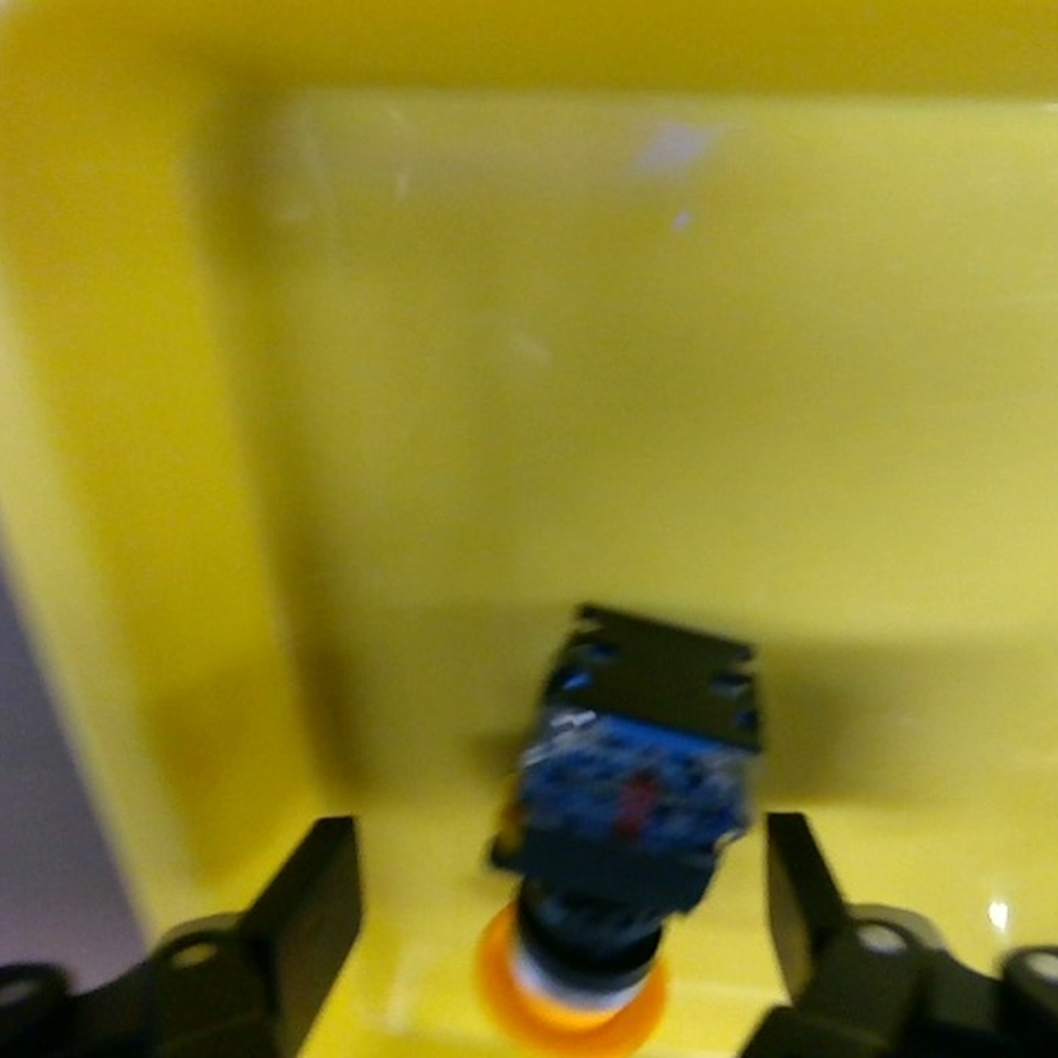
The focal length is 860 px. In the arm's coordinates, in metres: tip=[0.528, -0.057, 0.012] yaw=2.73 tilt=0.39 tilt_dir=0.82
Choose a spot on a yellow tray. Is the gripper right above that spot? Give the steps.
Yellow tray: at (869, 340)
Spot straight below the gripper: (561, 843)
Gap right in the picture: about 0.047 m
Gap up in the picture: about 0.095 m
Picture right, in the arm's axes = (cos(yaw), sin(yaw)) = (cos(2.73), sin(2.73)) = (-0.916, 0.400)
Picture up, in the arm's axes = (-sin(yaw), cos(yaw)) = (-0.400, -0.916)
Move = gap right * picture right + gap up * picture up = 0.047 * (-0.916, 0.400) + 0.095 * (-0.400, -0.916) = (-0.081, -0.068) m
New position = tip + move = (0.528, -0.057) + (-0.081, -0.068) = (0.447, -0.125) m
Length of the move = sqrt((-0.081)^2 + (-0.068)^2) = 0.106 m
Lined up (within 0.02 m)? 0.106 >= 0.02, so no
